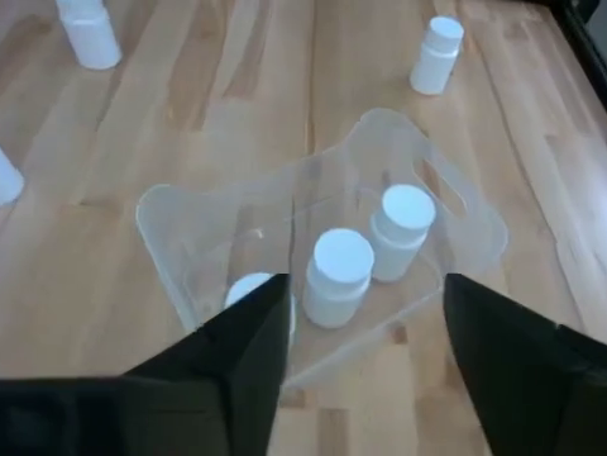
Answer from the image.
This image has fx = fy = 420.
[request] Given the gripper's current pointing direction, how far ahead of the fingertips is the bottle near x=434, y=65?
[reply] Approx. 36.5 centimetres.
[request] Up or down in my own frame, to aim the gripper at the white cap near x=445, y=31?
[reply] Up.
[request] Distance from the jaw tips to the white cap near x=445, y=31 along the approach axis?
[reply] Approx. 35.1 centimetres.
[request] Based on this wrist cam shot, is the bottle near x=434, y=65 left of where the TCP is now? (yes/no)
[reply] No.
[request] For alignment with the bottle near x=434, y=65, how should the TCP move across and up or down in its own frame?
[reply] Right by 8.8 centimetres, up by 6.2 centimetres.
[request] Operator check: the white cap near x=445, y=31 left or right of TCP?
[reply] Right.
